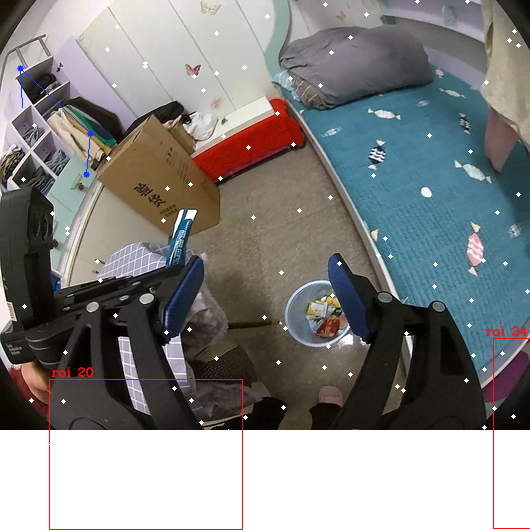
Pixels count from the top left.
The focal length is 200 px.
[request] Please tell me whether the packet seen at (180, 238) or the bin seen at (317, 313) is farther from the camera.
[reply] bin
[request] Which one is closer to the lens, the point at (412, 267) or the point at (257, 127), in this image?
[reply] point at (412, 267)
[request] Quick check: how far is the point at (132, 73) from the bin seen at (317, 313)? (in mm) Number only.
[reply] 1960
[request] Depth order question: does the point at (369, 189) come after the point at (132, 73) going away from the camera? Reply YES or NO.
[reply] NO
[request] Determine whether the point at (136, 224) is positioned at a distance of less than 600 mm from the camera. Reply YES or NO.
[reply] NO
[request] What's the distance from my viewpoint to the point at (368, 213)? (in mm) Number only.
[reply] 581
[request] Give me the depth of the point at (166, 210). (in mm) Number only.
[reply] 1261
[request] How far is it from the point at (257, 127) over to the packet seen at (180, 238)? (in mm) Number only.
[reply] 1275
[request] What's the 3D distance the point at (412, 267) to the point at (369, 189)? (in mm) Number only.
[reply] 295
